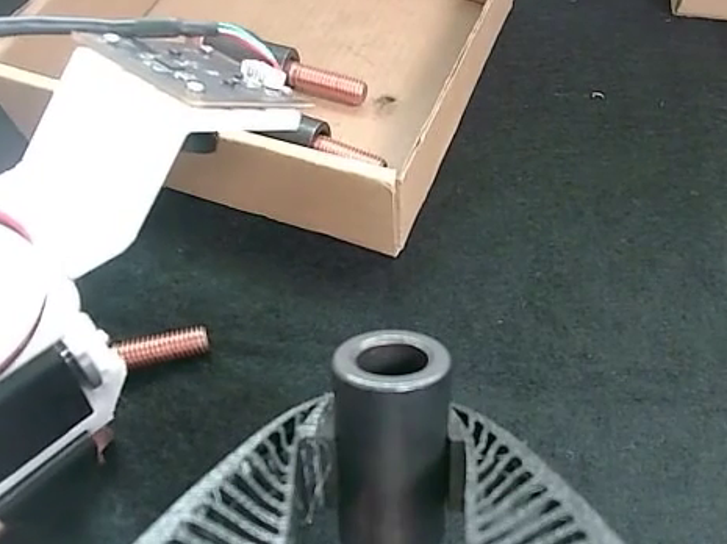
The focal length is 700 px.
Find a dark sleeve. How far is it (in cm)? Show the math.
Location: (388, 488)
Endpoints: (335, 449), (449, 449)
Size in the image = 449 − 335 = 114 px
True size ≈ 1.9 cm
Distance from the camera = focal length × true size / size in the image = 700 × 1.9 / 114 = 11.7 cm
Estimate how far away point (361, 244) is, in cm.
25.6
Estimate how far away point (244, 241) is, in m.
0.259
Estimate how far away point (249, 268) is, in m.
0.253
